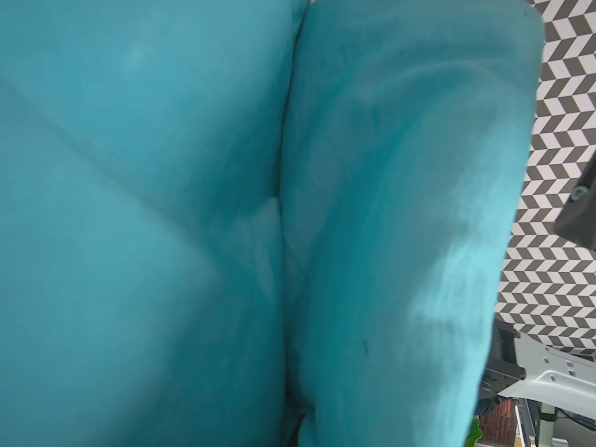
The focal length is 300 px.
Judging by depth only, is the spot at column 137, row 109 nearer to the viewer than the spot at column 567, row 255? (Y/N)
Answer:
Y
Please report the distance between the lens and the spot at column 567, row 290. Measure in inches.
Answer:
22.6 inches
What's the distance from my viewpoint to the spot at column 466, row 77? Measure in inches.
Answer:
2.6 inches
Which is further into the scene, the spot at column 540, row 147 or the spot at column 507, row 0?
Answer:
The spot at column 540, row 147
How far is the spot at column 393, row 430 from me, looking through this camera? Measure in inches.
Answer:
2.7 inches
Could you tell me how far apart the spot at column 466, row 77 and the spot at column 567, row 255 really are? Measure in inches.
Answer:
27.8 inches
